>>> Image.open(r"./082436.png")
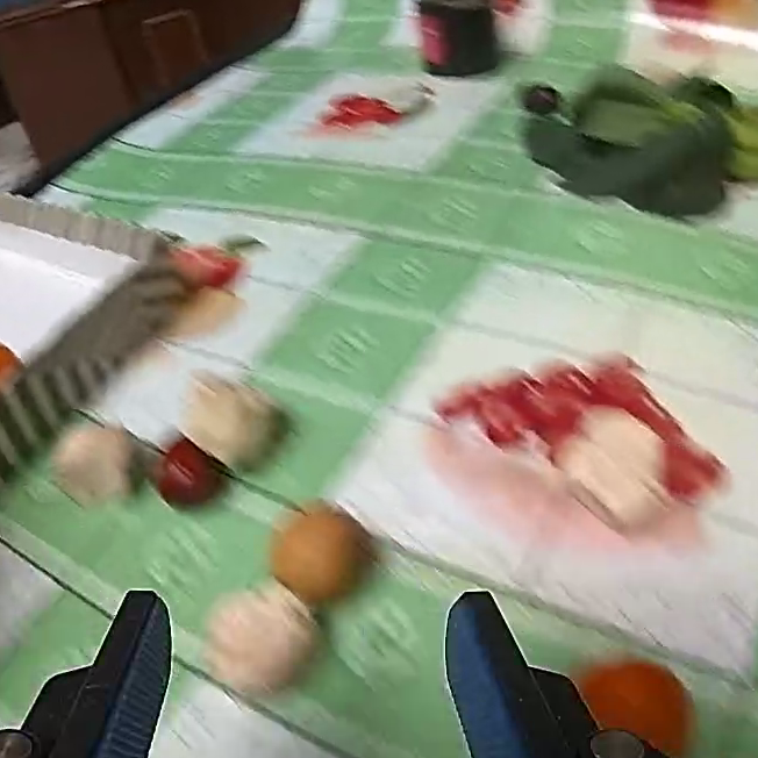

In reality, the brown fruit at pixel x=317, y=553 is 0.027 m wide.
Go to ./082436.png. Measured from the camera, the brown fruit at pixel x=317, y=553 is 0.187 m away.
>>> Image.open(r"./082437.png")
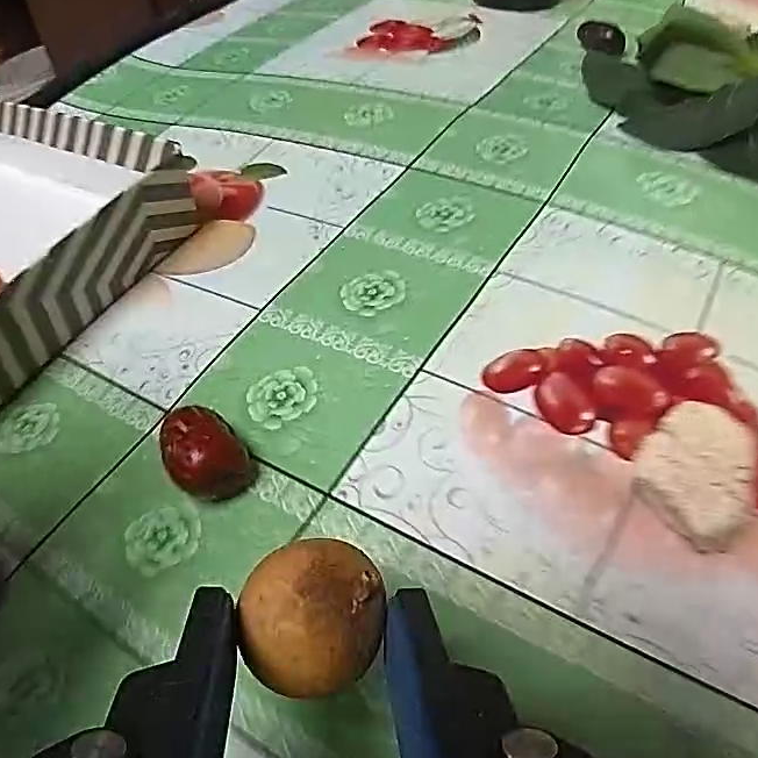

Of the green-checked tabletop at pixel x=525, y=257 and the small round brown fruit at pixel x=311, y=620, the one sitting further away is the green-checked tabletop.
